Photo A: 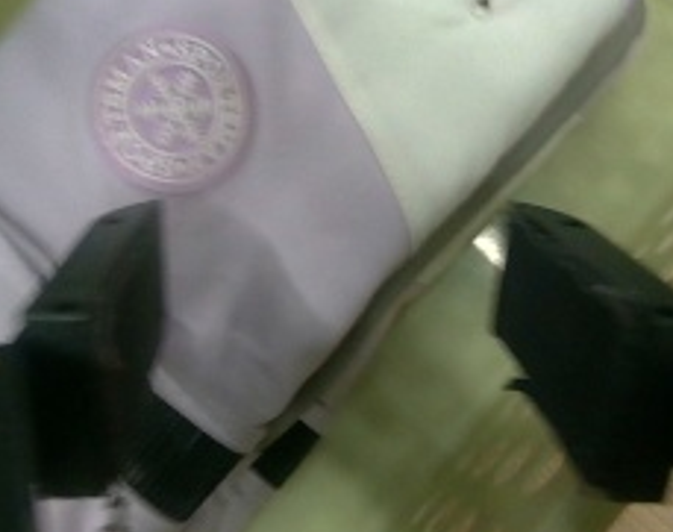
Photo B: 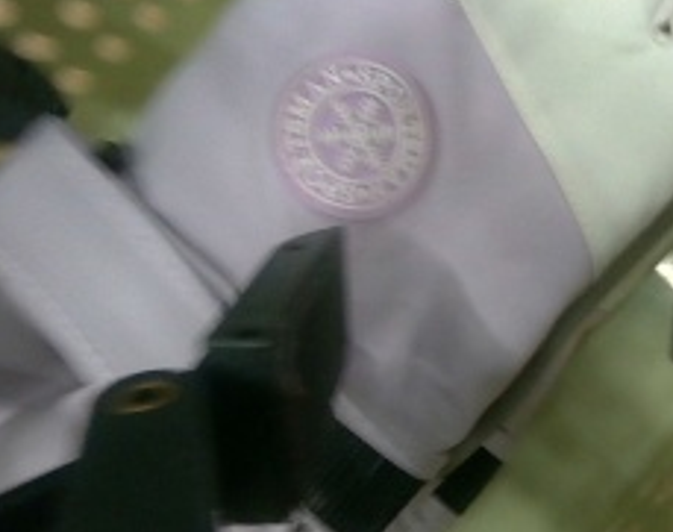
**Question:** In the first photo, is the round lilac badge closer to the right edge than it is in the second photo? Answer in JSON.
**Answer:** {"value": "no"}

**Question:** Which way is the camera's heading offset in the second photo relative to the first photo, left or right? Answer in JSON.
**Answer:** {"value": "left"}

